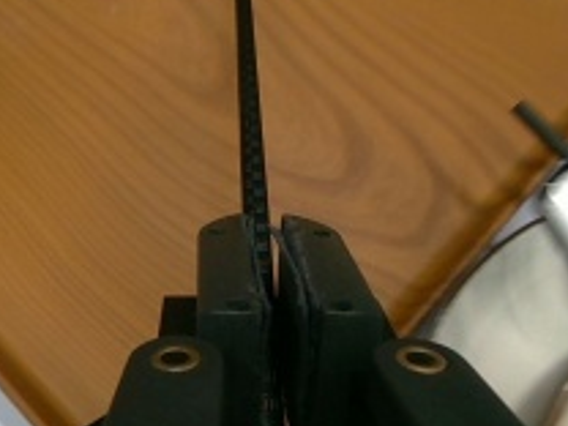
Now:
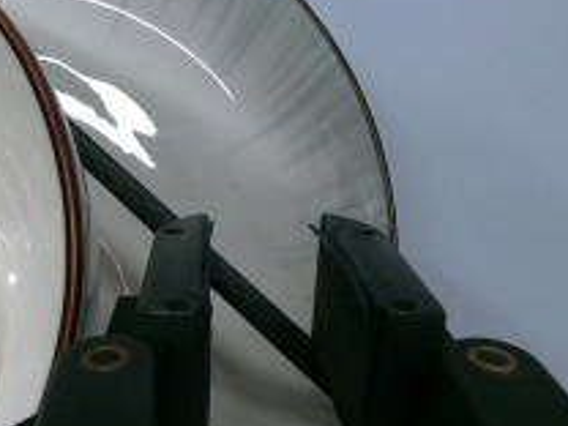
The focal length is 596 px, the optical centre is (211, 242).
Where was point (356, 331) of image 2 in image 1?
on the gripper
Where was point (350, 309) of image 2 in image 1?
on the gripper
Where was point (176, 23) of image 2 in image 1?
out of view
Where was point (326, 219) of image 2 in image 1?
on the gripper
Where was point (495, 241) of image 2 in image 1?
out of view
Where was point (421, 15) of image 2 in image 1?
out of view
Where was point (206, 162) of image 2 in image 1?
out of view
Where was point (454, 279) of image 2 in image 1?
out of view
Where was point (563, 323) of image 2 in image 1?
out of view
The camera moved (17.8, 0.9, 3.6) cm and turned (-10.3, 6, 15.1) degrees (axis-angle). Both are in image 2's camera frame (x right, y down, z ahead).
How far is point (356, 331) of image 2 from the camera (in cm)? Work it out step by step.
Match in image 1: it moves with the camera, so can't triangulate
Depth by eye ≈ 8.0 cm
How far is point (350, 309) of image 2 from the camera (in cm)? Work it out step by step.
Match in image 1: it moves with the camera, so can't triangulate
Depth by eye ≈ 8.2 cm
